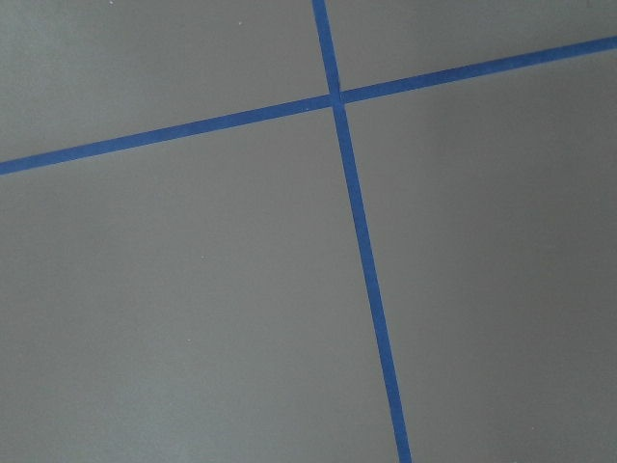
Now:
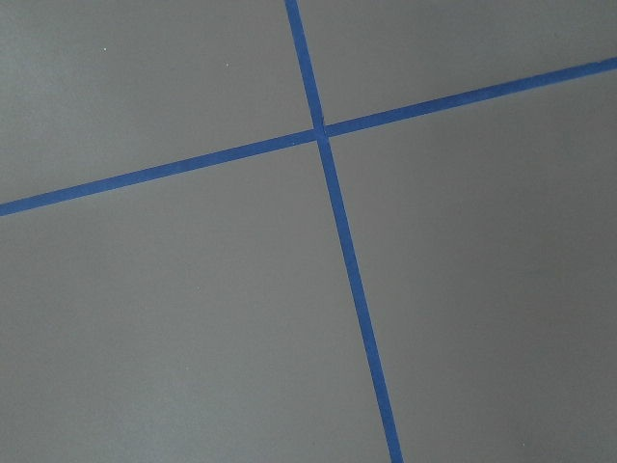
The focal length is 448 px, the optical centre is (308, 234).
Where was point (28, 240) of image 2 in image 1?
[26, 202]
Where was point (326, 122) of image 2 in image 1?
[342, 88]
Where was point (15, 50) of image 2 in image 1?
[17, 0]
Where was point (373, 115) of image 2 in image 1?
[392, 81]
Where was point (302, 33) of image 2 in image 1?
out of view
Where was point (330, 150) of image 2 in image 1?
[345, 118]
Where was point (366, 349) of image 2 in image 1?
[376, 326]
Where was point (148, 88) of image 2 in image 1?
[156, 45]
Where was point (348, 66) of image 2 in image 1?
[368, 28]
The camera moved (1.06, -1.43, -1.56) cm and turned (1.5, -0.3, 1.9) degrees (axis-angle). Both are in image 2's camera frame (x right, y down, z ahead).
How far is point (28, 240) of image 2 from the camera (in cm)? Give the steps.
Match in image 1: (26, 202)
Lens distortion: small
Without the rotation = (26, 202) rotated by (-1.5, 0.3, -1.9) degrees = (29, 223)
Shift in y = 223 - 240 = -17 px
Pixels from centre = 223 - 234 = -11 px
Depth = (focal length × move down - pixels from centre × move ahead) / shift = (448 × (-1.43) - (-11) × (-1.56)) / (-17) = (-640.64 - 17.16) / (-17) = -657.8 / (-17) = 38.7 cm
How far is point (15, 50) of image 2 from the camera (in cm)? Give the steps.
Match in image 1: (17, 0)
Lens distortion: small
Without the rotation = (17, 0) rotated by (-1.5, 0.3, -1.9) degrees = (17, 25)
Shift in y = 25 - 50 = -25 px
Pixels from centre = 25 - 234 = -209 px
Depth = (focal length × move down - pixels from centre × move ahead) / shift = (448 × (-1.43) - (-209) × (-1.56)) / (-25) = (-640.64 - 326.04) / (-25) = -966.68 / (-25) = 38.7 cm
